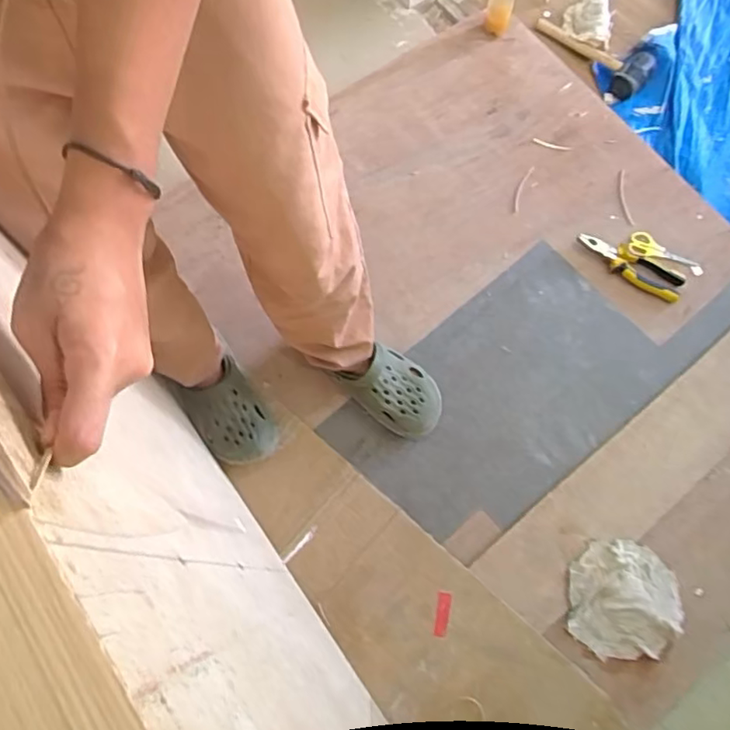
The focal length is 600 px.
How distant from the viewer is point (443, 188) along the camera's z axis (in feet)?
3.952

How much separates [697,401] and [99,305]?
3.334ft

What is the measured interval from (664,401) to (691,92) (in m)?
0.812

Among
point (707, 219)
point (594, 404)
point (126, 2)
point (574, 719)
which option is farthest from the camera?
point (707, 219)

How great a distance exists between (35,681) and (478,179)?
3.841ft

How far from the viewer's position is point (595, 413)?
1039 millimetres

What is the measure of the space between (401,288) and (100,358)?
2.840 ft

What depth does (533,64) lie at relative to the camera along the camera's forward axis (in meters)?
1.316

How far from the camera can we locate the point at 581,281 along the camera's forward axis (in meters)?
1.129

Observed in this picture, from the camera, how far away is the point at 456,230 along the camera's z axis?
116.3cm

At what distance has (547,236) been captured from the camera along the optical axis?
1.169 metres

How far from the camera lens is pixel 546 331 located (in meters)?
1.102

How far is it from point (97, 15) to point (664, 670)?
1.032 metres

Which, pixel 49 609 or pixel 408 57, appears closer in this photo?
pixel 49 609

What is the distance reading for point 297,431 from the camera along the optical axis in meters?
1.027

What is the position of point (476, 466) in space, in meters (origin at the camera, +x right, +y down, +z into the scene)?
(0.185, 0.169, 1.005)

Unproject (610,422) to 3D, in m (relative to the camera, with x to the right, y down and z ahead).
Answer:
(0.420, 0.097, 1.031)

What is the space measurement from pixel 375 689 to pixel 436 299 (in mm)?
645

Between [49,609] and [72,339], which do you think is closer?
[49,609]

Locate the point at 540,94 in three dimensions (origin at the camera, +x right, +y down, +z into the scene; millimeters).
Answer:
(374, -578, 1289)

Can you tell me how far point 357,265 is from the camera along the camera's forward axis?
812 mm

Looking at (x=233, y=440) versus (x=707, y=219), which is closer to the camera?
(x=233, y=440)

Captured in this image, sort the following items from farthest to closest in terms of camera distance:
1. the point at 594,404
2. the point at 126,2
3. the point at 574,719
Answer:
1. the point at 594,404
2. the point at 574,719
3. the point at 126,2
